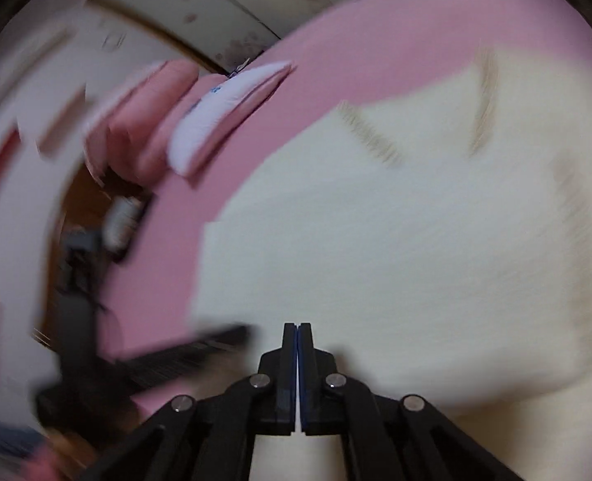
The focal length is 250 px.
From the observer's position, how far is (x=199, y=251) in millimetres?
404

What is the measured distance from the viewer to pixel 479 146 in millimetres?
155

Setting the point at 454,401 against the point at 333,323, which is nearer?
the point at 454,401

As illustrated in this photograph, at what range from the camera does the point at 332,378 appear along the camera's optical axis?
0.08 metres

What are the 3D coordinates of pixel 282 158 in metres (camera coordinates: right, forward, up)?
(-0.018, 0.339, 0.114)

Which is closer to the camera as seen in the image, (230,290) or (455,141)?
(455,141)

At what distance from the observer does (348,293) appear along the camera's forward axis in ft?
0.59

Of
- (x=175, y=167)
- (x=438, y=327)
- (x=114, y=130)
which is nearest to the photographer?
(x=438, y=327)

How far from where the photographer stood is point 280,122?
0.42 meters

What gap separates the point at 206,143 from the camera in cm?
57.3

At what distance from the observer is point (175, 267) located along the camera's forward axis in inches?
17.98

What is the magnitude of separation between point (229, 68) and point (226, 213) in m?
2.30

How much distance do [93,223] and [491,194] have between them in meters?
1.52

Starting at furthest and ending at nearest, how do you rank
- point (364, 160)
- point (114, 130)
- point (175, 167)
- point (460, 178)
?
point (114, 130), point (175, 167), point (364, 160), point (460, 178)

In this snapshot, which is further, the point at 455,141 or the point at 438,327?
the point at 455,141

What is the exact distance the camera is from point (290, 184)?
0.29 metres

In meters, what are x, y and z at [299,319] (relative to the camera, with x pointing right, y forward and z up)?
(0.003, 0.198, -0.063)

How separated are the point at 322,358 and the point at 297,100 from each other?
463mm

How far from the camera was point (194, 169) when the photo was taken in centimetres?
58.8

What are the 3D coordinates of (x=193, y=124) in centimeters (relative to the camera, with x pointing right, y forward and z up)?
(-26.5, 57.5, 30.8)

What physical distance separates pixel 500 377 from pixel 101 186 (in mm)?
1585

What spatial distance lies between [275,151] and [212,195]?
183 mm

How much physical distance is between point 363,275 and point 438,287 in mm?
58
